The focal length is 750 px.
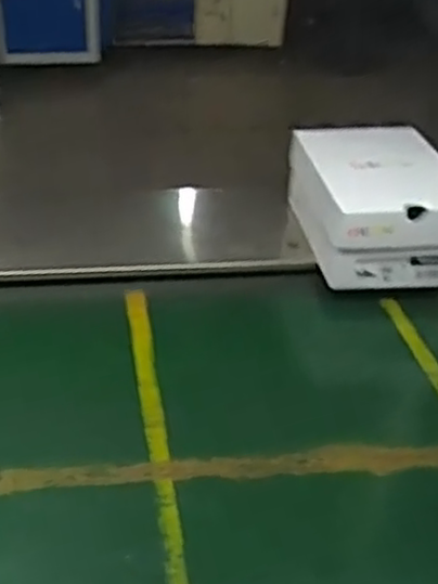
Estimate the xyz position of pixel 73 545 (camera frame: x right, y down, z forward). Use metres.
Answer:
(-0.136, 0.237, 0.670)

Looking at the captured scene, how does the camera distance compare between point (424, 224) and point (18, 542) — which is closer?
point (18, 542)

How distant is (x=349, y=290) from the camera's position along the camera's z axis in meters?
1.092

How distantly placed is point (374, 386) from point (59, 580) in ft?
2.074

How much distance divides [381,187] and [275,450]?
0.495 meters

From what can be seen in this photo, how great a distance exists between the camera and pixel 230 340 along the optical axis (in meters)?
1.342

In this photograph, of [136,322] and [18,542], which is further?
[136,322]

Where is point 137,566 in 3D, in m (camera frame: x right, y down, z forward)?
(-0.074, 0.253, 0.665)

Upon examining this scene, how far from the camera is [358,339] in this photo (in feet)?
3.744

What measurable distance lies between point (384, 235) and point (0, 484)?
58.6cm

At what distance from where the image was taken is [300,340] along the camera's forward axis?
1235mm

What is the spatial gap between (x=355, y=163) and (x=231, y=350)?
1.299 feet

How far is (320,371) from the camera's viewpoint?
122.0 centimetres

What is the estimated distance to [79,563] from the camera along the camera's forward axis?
2.148 ft

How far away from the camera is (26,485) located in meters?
0.724

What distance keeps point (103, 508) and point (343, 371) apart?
0.564m

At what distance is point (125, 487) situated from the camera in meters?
0.739

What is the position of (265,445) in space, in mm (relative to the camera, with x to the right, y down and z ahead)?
(82, 274, 1327)

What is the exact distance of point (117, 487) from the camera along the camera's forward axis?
0.737m

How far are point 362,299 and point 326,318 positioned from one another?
82 millimetres
